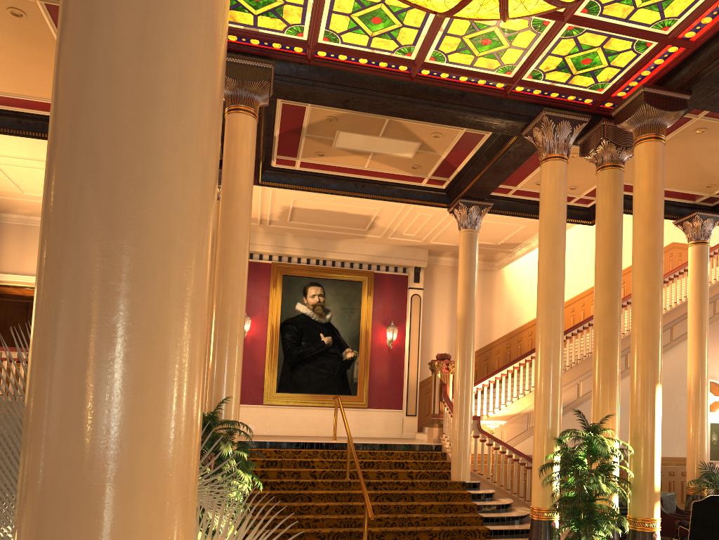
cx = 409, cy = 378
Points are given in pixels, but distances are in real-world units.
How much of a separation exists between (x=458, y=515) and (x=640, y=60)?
262 inches

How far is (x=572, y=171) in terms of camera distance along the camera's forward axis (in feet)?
33.6

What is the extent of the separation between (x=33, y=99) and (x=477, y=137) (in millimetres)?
6217

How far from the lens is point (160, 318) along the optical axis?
4.06 feet

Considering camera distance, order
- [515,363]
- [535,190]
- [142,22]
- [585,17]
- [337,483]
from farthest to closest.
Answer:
[515,363], [535,190], [337,483], [585,17], [142,22]

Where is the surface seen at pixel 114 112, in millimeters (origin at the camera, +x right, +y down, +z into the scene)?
(-590, -529, 1215)

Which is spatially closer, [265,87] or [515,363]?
[265,87]

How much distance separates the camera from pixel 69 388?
46.2 inches

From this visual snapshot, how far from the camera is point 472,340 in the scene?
35.4 ft

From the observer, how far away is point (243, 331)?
269 inches

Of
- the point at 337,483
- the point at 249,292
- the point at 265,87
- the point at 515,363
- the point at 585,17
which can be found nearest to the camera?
the point at 585,17

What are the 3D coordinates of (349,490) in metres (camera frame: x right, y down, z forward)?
(-0.93, 1.83, 10.03)

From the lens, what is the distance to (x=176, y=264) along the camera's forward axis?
1.27 meters

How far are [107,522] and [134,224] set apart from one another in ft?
1.91

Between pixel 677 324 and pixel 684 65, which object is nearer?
pixel 684 65

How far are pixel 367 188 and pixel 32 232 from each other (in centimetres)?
828

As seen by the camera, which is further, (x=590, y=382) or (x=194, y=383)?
(x=590, y=382)

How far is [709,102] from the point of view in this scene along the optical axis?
741cm

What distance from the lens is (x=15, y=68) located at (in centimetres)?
765

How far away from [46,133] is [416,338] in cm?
900

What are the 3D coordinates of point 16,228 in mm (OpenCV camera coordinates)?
(-8832, -3381, 13711)

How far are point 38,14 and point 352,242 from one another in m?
8.83

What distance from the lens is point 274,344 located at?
1471cm
